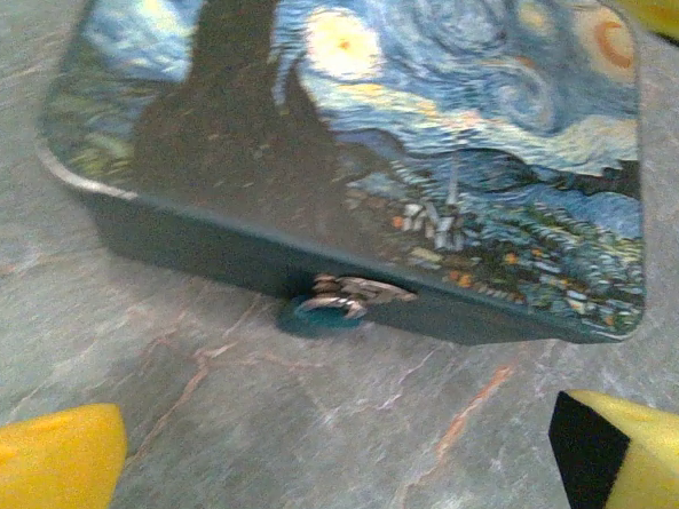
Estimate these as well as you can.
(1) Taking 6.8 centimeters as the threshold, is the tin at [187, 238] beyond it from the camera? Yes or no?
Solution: yes
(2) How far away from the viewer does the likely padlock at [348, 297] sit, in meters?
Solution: 0.135 meters
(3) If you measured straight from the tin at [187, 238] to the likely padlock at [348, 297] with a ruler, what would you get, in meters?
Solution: 0.049 meters
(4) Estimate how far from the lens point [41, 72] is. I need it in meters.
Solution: 0.164 meters
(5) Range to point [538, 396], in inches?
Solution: 8.2 inches
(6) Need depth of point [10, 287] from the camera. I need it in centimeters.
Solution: 14.5 centimeters
